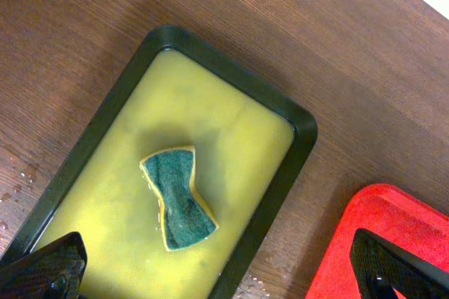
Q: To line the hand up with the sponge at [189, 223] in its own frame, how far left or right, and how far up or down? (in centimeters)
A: 2.8 cm to the left / 9.8 cm down
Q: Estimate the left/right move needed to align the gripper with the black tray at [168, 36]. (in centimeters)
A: 5.0 cm to the left
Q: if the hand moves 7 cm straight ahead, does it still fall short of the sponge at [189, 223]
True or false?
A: true
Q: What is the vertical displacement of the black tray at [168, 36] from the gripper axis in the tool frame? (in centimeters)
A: 5.6 cm up
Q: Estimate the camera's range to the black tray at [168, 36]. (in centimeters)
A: about 26.1 cm
